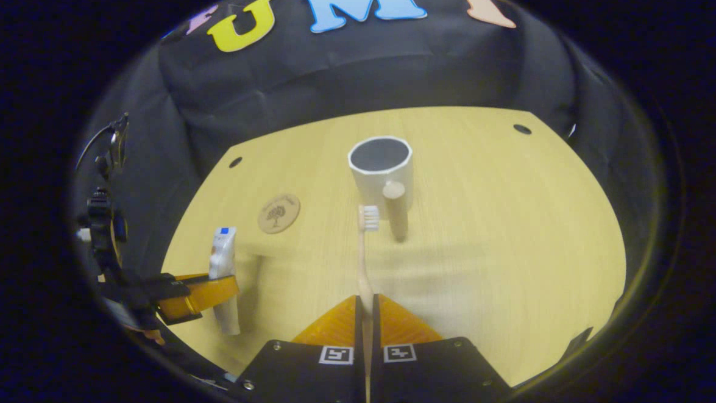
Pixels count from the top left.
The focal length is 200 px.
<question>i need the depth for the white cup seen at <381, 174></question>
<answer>Roughly 22.0 cm</answer>
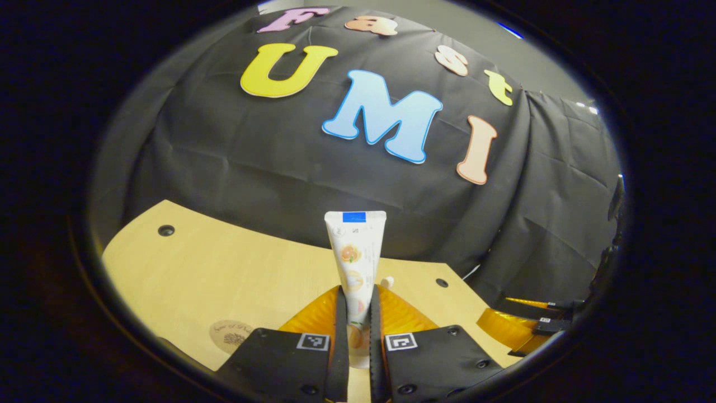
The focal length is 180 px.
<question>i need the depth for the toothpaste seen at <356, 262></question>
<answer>Roughly 9.8 cm</answer>
